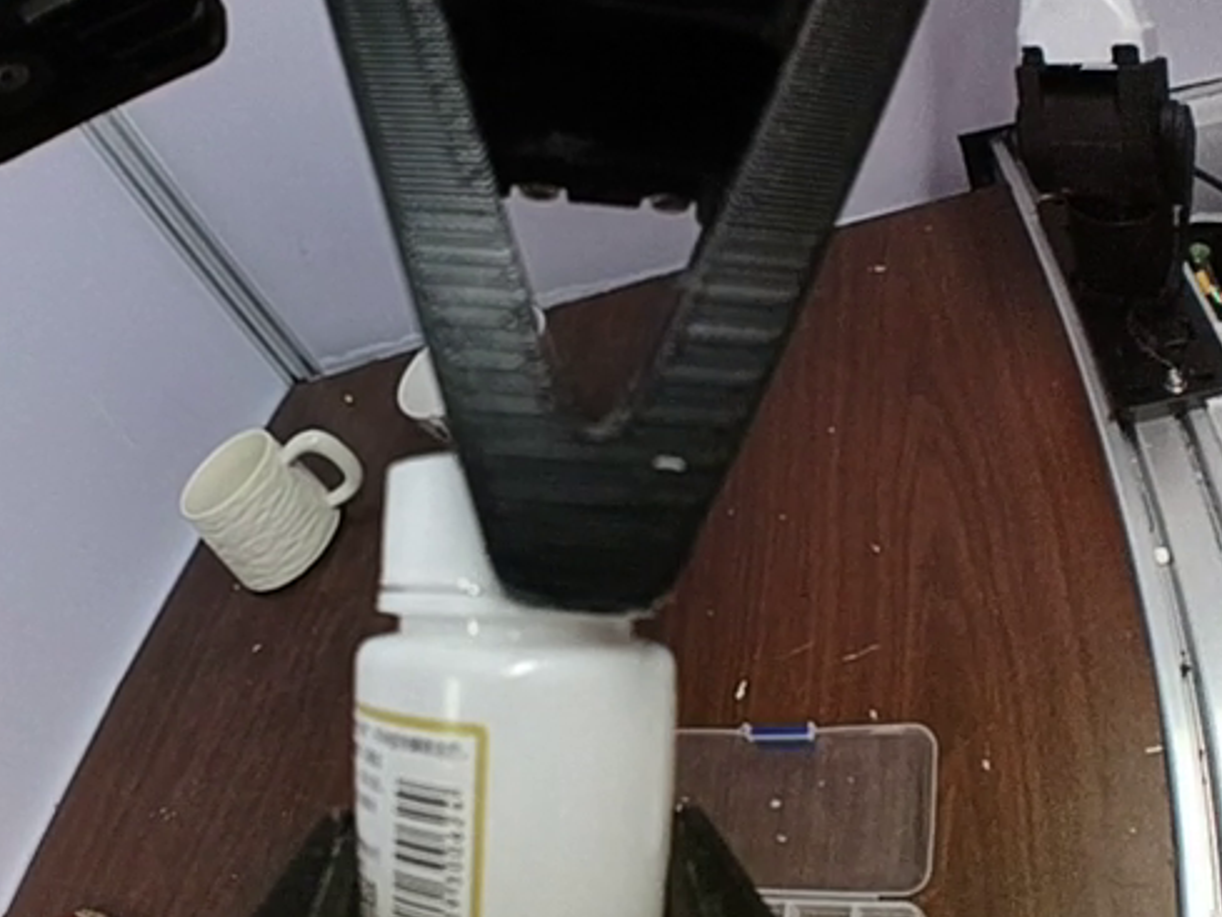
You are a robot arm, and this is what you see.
Of the white bottle at column 516, row 728 and the mug at column 261, row 510, the one nearer the lens is the white bottle.
The span of the mug at column 261, row 510 from edge to edge is 12.1 cm.
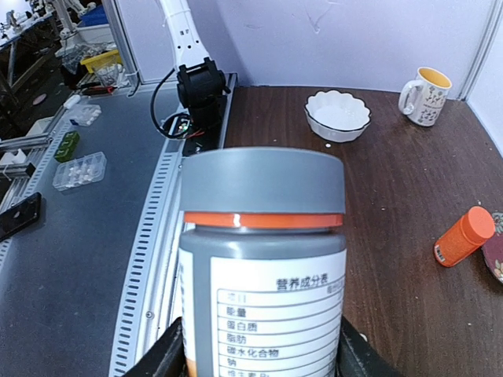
Of the cap at column 254, row 180 and the mug at column 423, row 96, the one nearer the lens is the cap.
The span of the cap at column 254, row 180 from edge to edge is 1.5 cm.
